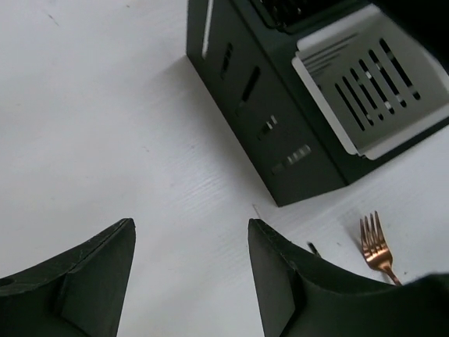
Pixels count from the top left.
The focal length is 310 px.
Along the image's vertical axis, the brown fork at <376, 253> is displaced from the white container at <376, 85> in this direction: down.
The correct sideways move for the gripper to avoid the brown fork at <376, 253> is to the left.
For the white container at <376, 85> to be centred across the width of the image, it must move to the left.
